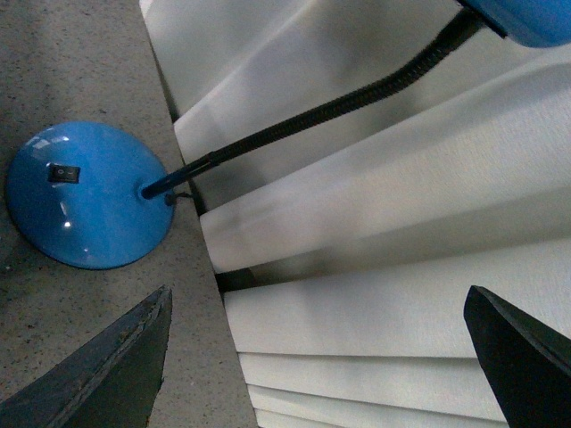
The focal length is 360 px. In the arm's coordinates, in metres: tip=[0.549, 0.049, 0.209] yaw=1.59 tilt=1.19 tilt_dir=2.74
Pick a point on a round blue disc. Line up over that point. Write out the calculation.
Round blue disc: at (78, 177)
Where the gripper would land: (34, 360)
Gap right in the picture ≈ -0.019 m (measured parallel to the ground, though from here the point appears right of the landing spot)
Gap up in the picture ≈ 0.139 m
Picture right, in the arm's axes = (cos(yaw), sin(yaw)) = (cos(1.59), sin(1.59)) = (-0.019, 1.000)
Picture up, in the arm's axes = (-sin(yaw), cos(yaw)) = (-1.000, -0.019)
Move = gap right · picture right + gap up · picture up = -0.019 · (-0.019, 1.000) + 0.139 · (-1.000, -0.019) = (-0.139, -0.022) m
Goal = tip + move = (0.549, 0.049) + (-0.139, -0.022) = (0.410, 0.027) m
Distance to move = √((-0.139)² + (-0.022)²) = 0.141 m
Lined up to begin with (within 0.02 m)? 0.141 ≥ 0.02, so no
